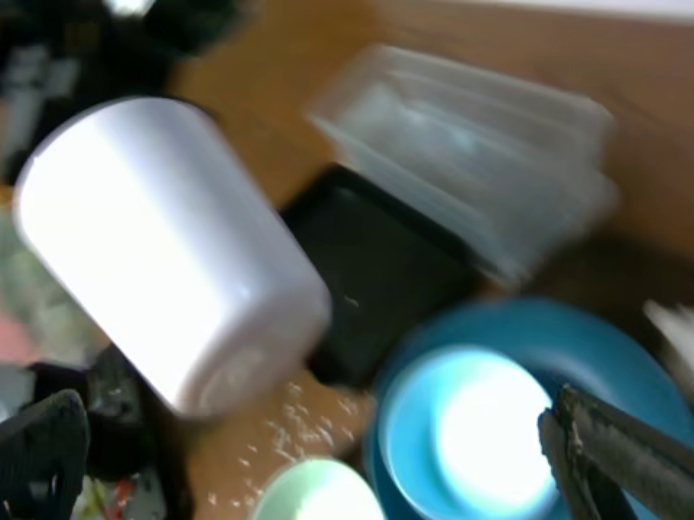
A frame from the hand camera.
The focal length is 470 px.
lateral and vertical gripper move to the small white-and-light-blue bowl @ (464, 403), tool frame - 12 cm to the right, 19 cm down
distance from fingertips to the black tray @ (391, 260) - 42 cm
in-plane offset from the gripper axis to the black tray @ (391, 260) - 9 cm to the right, 14 cm down
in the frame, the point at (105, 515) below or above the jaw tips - below
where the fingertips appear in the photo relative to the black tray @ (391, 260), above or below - below
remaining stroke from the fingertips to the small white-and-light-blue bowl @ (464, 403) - 22 cm
